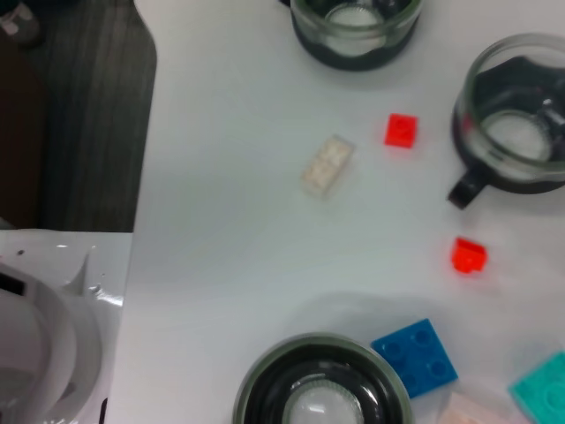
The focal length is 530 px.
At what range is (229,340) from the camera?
288 millimetres

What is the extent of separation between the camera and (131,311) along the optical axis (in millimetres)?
297

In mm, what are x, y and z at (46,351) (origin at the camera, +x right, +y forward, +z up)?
(-297, 664, -168)

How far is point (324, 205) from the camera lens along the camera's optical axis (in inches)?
12.20

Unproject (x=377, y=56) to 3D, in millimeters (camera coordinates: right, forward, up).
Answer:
(53, 320, 94)

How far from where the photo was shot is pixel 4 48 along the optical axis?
1.025 metres

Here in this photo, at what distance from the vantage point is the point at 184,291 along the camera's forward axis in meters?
0.298

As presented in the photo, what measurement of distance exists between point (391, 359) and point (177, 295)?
0.120 metres

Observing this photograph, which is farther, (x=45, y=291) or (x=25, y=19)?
(x=25, y=19)

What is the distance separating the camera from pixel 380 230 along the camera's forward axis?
0.993 feet

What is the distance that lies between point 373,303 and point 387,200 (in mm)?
60

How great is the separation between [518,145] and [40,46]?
123.0 cm

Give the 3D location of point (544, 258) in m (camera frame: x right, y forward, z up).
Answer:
(0.138, 0.292, -0.024)

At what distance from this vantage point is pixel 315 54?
1.091ft

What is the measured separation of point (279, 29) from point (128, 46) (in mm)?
993

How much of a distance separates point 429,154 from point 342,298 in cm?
10.1

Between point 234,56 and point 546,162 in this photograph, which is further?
point 234,56

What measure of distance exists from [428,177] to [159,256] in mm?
162

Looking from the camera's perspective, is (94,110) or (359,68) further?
(94,110)

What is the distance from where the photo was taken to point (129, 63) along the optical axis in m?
1.224

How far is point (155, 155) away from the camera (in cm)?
32.8

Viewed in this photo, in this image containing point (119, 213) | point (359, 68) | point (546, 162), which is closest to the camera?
point (546, 162)

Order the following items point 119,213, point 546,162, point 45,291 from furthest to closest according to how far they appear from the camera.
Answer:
1. point 119,213
2. point 45,291
3. point 546,162
